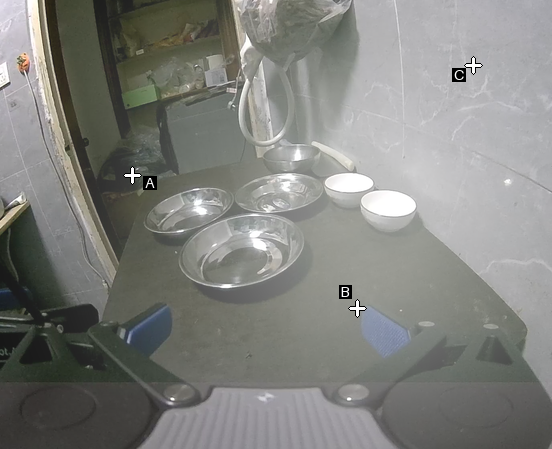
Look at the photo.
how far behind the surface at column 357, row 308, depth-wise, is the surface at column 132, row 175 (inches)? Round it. 57
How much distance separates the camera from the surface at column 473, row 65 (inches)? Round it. 10
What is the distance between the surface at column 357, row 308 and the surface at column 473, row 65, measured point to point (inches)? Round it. 12
